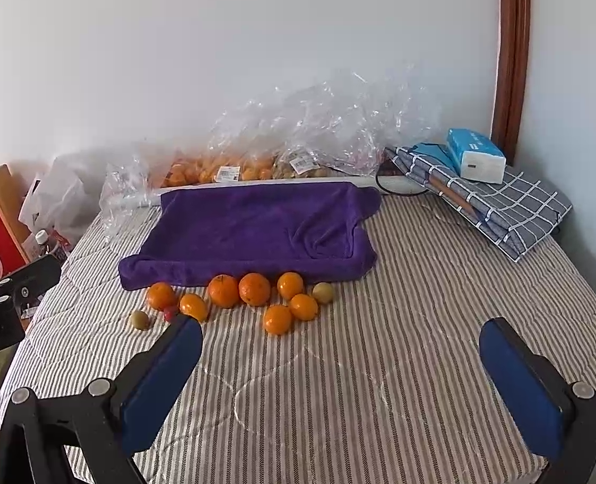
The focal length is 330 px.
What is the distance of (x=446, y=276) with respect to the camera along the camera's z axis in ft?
1.35

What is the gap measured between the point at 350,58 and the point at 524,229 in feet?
1.59

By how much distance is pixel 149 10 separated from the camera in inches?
21.00

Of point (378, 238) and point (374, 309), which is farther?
point (378, 238)

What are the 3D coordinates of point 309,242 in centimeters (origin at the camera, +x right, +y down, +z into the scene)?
(1.7, 0.1, 48.7)

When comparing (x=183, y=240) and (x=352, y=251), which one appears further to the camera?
(x=183, y=240)

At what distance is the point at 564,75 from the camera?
408 mm

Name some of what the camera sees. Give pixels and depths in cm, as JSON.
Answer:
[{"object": "purple towel-covered tray", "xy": [255, 230], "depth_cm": 52.9}, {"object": "blue tissue pack", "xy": [475, 155], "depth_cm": 50.4}]

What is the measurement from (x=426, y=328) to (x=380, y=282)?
0.10 metres

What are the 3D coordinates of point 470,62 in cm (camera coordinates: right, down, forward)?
(38.3, -41.0, 58.7)

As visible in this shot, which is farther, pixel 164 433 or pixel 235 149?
pixel 235 149

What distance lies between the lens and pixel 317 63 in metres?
0.62

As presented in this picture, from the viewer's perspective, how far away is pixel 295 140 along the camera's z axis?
0.64 m

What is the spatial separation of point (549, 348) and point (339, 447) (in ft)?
0.88

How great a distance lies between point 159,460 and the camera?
256mm

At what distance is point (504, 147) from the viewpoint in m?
0.66

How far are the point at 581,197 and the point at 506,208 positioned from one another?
181 mm

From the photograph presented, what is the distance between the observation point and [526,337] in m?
0.31
